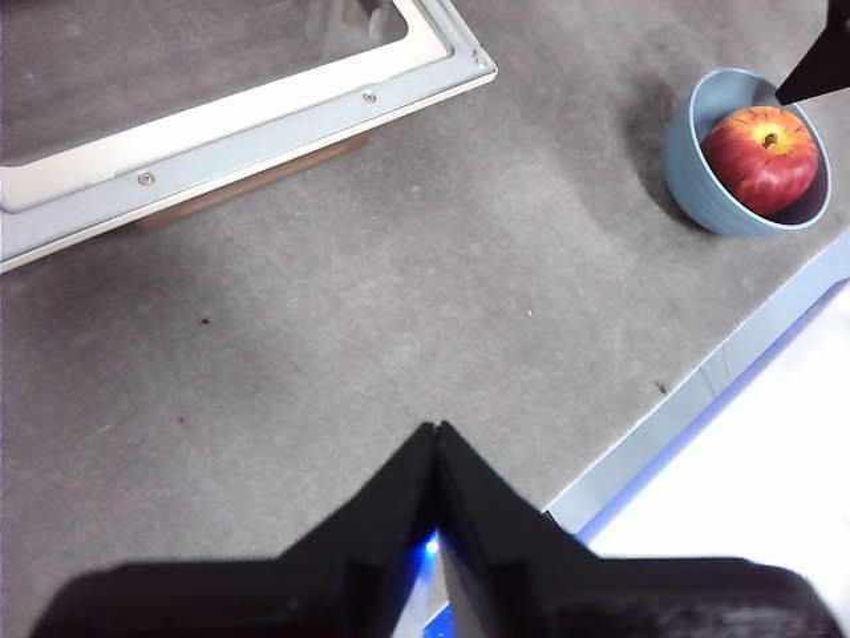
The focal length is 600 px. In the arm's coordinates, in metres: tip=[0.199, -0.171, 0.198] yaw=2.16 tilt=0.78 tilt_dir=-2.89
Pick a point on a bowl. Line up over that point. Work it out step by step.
Bowl: at (696, 186)
Where the gripper would land: (317, 517)
Offset right in the image ≈ 0.229 m
Offset up in the image ≈ 0.206 m
Image right, in the arm's axes = (cos(yaw), sin(yaw)) = (cos(2.16), sin(2.16)) = (-0.556, 0.831)
Image up, in the arm's axes = (-sin(yaw), cos(yaw)) = (-0.831, -0.556)
Move = offset right * image right + offset up * image up = 0.229 * (-0.556, 0.831) + 0.206 * (-0.831, -0.556) = (-0.299, 0.076) m
New position = tip + move = (0.199, -0.171) + (-0.299, 0.076) = (-0.100, -0.095) m
Length of the move = sqrt((-0.299)^2 + 0.076^2) = 0.309 m
Lined up to begin with (within 0.02 m)? 0.309 >= 0.02, so no
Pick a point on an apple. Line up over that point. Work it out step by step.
Apple: at (759, 158)
Where the gripper would land: (317, 517)
Offset right in the image ≈ 0.265 m
Offset up in the image ≈ 0.221 m
Image right, in the arm's axes = (cos(yaw), sin(yaw)) = (cos(2.16), sin(2.16)) = (-0.556, 0.831)
Image up, in the arm's axes = (-sin(yaw), cos(yaw)) = (-0.831, -0.556)
Move = offset right * image right + offset up * image up = 0.265 * (-0.556, 0.831) + 0.221 * (-0.831, -0.556) = (-0.331, 0.097) m
New position = tip + move = (0.199, -0.171) + (-0.331, 0.097) = (-0.132, -0.074) m
Length of the move = sqrt((-0.331)^2 + 0.097^2) = 0.345 m
Lined up to begin with (within 0.02 m)? 0.345 >= 0.02, so no
